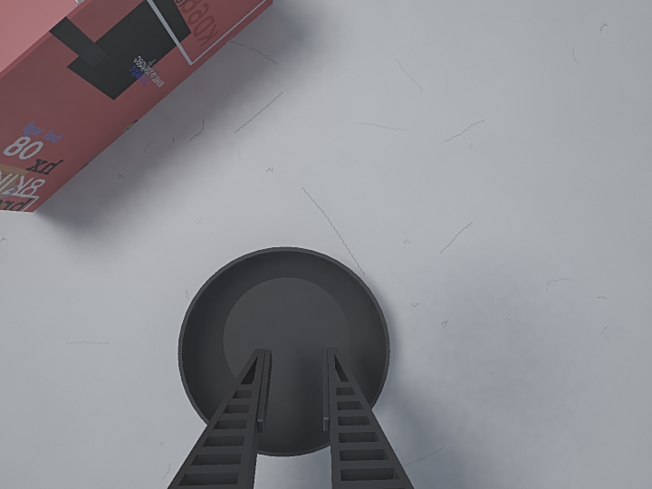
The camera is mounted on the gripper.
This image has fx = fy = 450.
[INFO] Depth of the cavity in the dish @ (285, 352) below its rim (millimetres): 21 millimetres
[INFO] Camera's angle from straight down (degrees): 3°
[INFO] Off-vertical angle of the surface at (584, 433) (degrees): 90°
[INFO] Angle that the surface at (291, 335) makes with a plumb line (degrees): 90°
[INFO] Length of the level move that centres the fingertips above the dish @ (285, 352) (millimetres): 7 millimetres
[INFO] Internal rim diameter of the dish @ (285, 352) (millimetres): 83 millimetres
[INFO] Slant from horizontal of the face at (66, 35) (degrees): 90°
